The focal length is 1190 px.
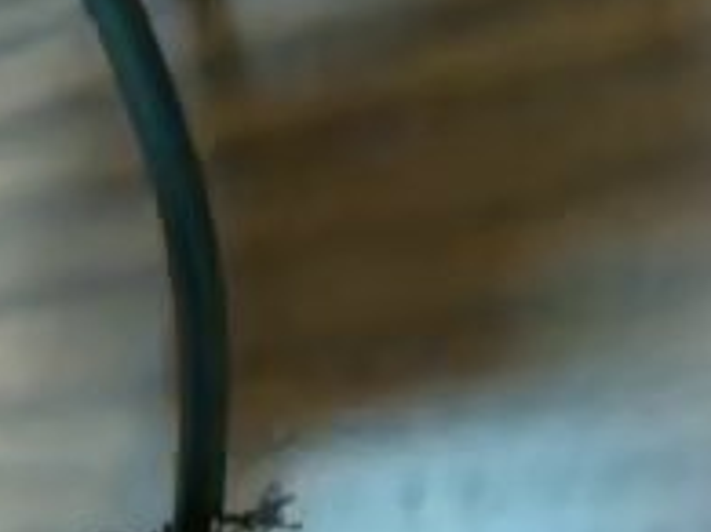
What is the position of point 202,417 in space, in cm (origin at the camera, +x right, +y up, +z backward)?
(-1.4, -1.3, -10.5)

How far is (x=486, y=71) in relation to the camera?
0.312 ft

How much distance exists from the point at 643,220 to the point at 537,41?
0.056 feet

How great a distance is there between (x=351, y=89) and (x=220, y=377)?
0.028 m

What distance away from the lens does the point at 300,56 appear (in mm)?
96

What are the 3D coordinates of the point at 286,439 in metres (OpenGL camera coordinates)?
(-0.007, -0.016, -0.109)

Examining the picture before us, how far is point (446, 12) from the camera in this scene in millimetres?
94

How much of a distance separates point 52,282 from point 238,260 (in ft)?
0.058

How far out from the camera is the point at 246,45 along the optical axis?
9.6 centimetres

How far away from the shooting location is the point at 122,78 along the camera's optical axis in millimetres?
96

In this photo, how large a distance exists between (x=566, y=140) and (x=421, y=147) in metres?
0.012

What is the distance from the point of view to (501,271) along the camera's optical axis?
0.332 ft

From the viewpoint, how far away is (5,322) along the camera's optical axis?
0.355 feet

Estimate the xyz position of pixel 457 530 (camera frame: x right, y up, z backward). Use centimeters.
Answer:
(0.9, -2.4, -11.1)

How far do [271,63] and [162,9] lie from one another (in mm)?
10

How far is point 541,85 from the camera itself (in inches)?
3.75

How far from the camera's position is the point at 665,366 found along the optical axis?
0.103 meters
